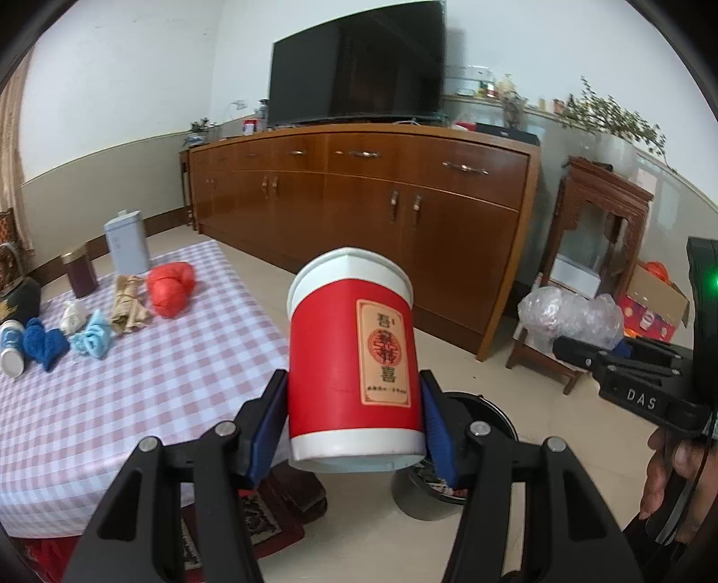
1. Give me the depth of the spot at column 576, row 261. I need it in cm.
88.2 cm from the camera.
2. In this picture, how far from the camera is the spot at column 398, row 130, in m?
About 0.774 m.
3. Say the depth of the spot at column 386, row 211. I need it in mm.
Somewhere near 943 mm.
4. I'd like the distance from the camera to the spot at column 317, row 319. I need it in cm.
The camera is 10.1 cm from the spot at column 317, row 319.
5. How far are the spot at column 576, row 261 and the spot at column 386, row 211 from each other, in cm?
They're about 86.9 cm apart.
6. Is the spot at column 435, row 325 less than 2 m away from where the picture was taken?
Yep.
